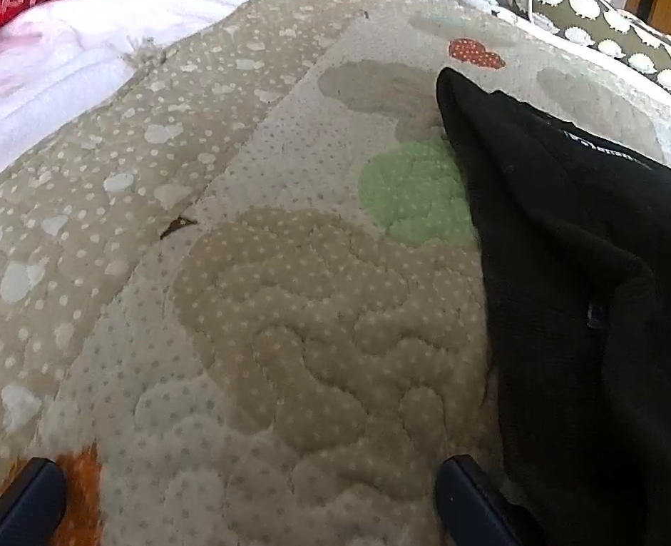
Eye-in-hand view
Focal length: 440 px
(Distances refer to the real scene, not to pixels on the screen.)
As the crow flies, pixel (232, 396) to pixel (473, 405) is 68 mm.
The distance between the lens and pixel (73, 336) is 113 mm.
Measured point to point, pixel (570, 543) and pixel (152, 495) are 96 mm apart.
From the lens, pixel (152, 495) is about 89 mm away.
